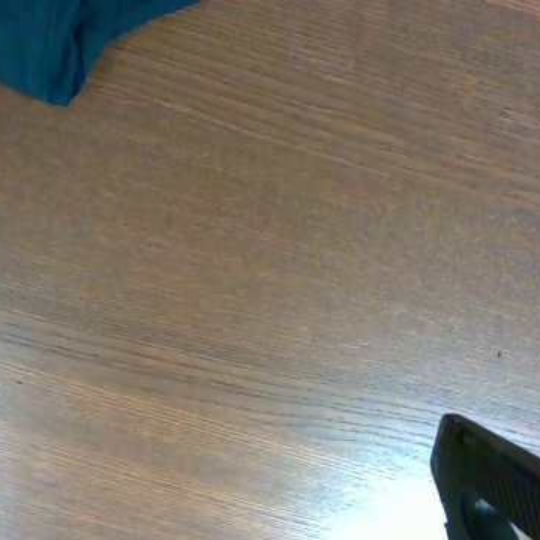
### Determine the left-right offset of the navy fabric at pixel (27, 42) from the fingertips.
8.9 centimeters left.

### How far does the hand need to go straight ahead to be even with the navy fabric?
~20.5 centimeters.

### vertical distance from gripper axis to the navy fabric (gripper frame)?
6.8 centimeters up.

